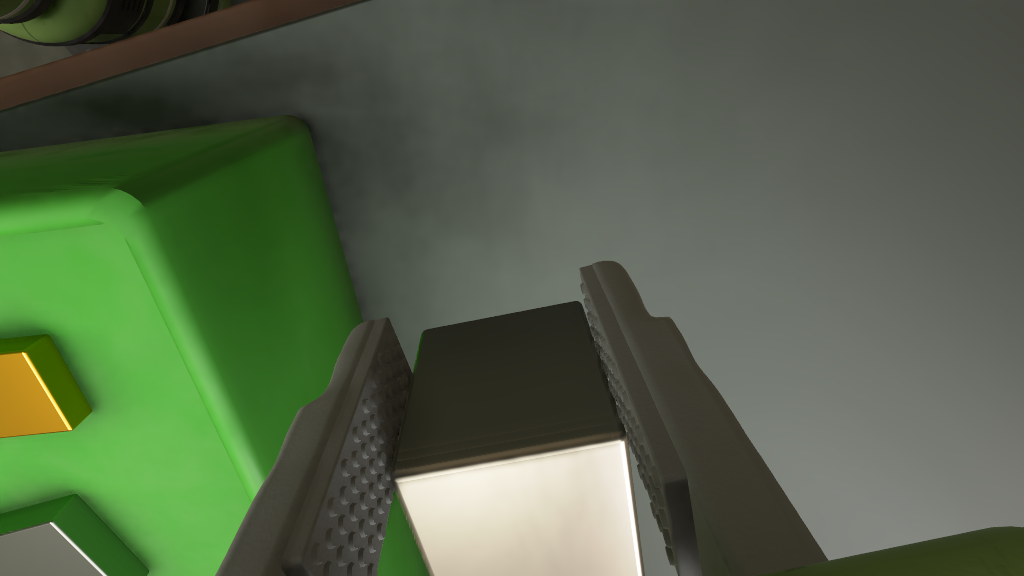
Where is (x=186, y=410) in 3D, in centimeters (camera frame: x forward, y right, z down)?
(34.2, -21.4, 8.1)

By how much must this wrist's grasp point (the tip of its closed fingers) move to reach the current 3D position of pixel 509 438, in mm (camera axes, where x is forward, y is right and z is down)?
(-37, 5, 25)

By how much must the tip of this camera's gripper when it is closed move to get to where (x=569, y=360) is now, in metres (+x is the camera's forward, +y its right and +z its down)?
(-0.016, 0.020, 0.012)

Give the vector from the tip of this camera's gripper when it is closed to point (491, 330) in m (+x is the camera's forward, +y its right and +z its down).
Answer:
(0.004, -0.001, 0.006)

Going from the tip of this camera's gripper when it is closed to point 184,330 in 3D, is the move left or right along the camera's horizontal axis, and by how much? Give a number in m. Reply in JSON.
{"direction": "left", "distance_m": 0.094}

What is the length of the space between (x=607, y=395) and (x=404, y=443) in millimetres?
46

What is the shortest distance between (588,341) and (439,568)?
6.4cm

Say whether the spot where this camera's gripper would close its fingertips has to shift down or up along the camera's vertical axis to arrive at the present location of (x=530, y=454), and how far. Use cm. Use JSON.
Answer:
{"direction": "down", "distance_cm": 2.8}

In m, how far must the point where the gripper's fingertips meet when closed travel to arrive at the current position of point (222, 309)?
0.096

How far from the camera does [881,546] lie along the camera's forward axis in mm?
444

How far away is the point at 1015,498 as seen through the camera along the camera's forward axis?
0.424 meters

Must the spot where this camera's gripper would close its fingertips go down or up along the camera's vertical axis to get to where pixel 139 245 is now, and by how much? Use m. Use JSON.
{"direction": "up", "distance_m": 0.018}

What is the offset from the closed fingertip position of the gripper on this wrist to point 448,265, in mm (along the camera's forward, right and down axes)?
(168, -33, -20)

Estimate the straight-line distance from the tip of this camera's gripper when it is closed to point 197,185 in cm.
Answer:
10.7

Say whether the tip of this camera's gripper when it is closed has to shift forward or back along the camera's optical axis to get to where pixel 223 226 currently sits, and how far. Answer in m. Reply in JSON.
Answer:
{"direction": "forward", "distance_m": 0.034}

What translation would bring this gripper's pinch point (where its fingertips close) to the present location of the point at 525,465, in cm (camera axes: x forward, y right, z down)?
(-4.0, 0.8, 3.0)

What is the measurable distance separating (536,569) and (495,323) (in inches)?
2.55

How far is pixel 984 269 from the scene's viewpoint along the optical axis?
0.330m

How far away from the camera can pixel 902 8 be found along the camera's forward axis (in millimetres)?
262

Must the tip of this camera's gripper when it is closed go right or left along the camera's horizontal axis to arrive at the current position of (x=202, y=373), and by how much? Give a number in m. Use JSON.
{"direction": "left", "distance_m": 0.093}
